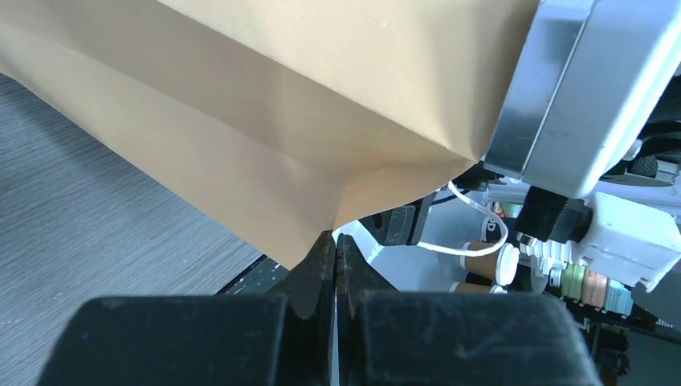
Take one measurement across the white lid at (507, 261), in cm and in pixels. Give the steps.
Physical size ≈ 8.6 cm
Endpoints: (503, 284), (511, 244)
Apparent size = √((511 − 503)² + (284 − 244)²) = 41 px
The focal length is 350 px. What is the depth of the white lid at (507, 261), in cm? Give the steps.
Depth = focal length × physical size / apparent size = 350 × 8.6 / 41 = 73.4 cm
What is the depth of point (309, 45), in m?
0.111
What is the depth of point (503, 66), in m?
0.128
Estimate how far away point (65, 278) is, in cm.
24.4
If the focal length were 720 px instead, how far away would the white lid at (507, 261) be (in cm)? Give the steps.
Depth = focal length × physical size / apparent size = 720 × 8.6 / 41 = 151.0 cm
